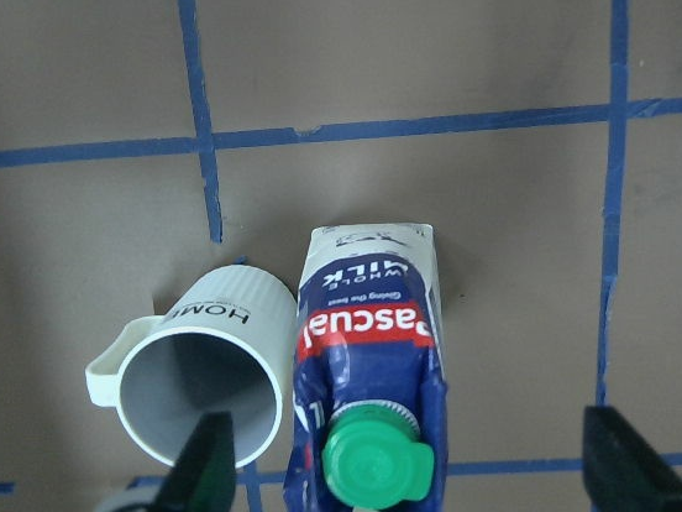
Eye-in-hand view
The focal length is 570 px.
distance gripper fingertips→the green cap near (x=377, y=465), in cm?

3

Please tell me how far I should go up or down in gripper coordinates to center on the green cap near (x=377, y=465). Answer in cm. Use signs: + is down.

2

